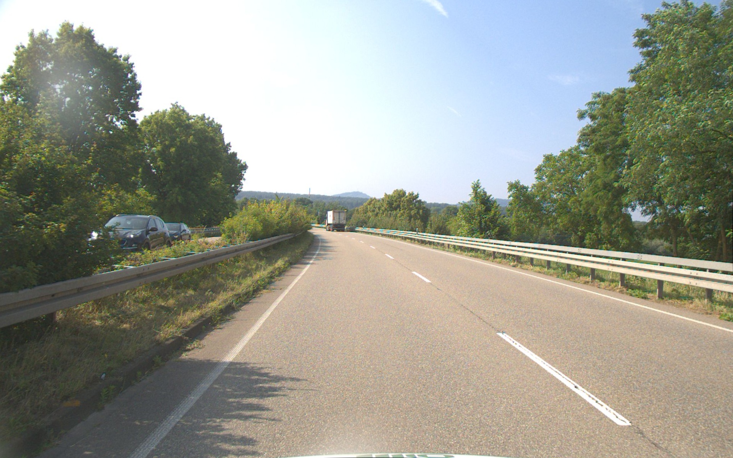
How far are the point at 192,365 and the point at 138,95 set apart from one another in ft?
144

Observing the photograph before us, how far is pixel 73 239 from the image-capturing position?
20.4ft

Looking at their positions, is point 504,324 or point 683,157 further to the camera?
point 683,157

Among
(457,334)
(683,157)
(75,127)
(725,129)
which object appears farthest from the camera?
(75,127)

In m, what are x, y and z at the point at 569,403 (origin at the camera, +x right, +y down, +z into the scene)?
(1.75, 1.51, 5.49)

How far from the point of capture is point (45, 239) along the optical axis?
17.4 ft

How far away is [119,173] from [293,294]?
36975 millimetres

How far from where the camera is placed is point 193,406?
17.3ft

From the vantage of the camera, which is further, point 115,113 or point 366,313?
point 115,113

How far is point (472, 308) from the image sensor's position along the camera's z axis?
1148cm

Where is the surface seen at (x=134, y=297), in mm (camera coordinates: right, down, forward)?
(-3609, 1040, 9369)

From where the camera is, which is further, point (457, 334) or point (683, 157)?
point (683, 157)

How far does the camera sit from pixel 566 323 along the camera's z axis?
9923mm

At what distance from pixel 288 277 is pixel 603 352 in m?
11.6

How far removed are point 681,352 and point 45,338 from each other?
7.51m

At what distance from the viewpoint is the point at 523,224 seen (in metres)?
56.5

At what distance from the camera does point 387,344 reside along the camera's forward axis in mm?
8073

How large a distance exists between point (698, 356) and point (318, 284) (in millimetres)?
9944

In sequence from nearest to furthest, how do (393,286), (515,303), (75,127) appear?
(515,303)
(393,286)
(75,127)

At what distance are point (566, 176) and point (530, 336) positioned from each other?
4610 cm

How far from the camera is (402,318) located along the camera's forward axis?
402 inches

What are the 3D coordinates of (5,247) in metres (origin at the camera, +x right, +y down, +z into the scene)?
(-3.04, 0.18, 5.11)

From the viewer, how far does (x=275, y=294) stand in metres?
13.6
